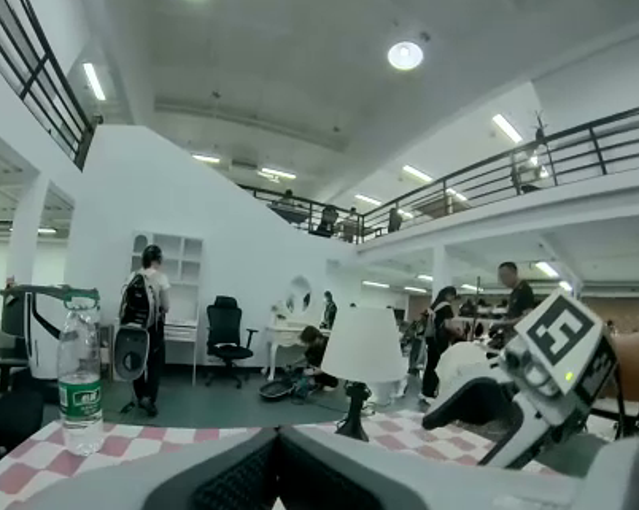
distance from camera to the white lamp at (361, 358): 1.7ft
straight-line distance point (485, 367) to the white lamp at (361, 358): 1.0ft
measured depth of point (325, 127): 21.6ft
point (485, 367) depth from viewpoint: 0.8ft
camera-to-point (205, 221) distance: 10.7ft
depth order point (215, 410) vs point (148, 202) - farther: point (148, 202)
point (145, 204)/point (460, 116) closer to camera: point (145, 204)
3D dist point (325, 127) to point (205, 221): 15.8ft
